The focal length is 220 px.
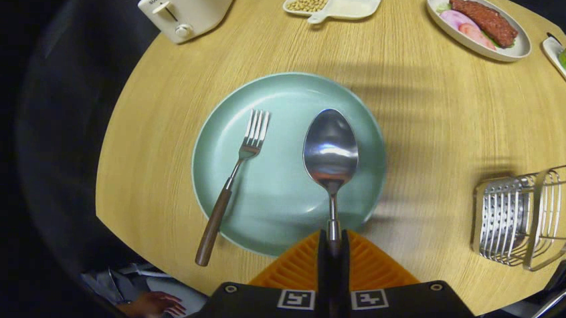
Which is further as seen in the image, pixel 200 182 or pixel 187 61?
pixel 187 61

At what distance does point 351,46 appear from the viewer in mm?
247

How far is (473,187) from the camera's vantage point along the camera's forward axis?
165mm

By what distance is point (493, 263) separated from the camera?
5.25 inches

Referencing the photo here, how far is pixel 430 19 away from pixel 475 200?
0.321m

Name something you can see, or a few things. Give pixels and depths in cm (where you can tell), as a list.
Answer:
- spoon (331, 149)
- pale green plate (275, 95): 24.3 cm
- wire cutlery holder (528, 214)
- coaster (552, 53)
- fork (217, 218): 20.6 cm
- round wooden table (436, 115): 19.4 cm

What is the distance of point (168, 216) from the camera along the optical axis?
0.279m

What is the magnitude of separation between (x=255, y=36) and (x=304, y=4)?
0.107 meters

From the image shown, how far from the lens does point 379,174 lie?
0.181m

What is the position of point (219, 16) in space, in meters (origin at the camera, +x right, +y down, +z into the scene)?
(-0.143, -0.302, 0.323)

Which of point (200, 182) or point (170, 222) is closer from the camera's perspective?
point (200, 182)

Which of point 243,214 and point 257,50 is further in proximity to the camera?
point 257,50

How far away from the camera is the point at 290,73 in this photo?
22.1 cm

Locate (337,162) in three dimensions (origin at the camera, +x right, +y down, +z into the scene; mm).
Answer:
(38, 3, 152)

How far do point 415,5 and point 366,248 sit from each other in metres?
0.419

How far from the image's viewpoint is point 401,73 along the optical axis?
0.217m

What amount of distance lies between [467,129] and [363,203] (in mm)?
155

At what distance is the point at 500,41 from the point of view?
15.3 centimetres
